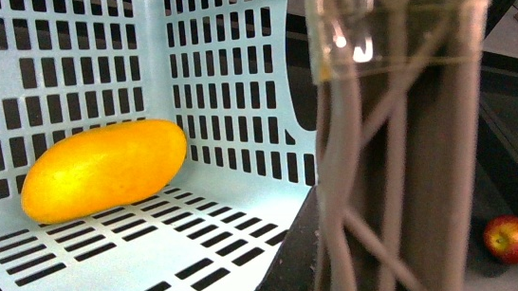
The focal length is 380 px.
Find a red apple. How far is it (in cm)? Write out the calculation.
Position in the image: (510, 239)
Edges: (510, 215), (510, 264)
Span in pixels = 264 - 215 = 49 px
Real span ~ 8.2 cm
Depth = focal length * real span / span in pixels = 380 * 8.2 / 49 = 63.6 cm
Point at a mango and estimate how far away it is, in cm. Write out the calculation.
Position in the image: (104, 170)
Edges: (92, 128), (113, 207)
Span in pixels = sqrt((113 - 92)**2 + (207 - 128)**2) = 82 px
Real span ~ 5.9 cm
Depth = focal length * real span / span in pixels = 380 * 5.9 / 82 = 27.3 cm
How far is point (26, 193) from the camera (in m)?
0.243
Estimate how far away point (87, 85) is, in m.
0.284
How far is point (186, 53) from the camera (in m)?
0.340
